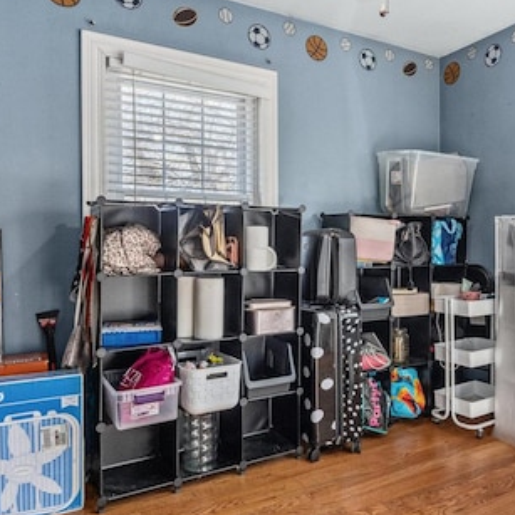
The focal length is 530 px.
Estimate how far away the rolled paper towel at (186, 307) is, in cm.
257.6
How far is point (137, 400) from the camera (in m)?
2.37
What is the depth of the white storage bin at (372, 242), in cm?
324.4
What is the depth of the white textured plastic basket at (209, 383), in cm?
251.8
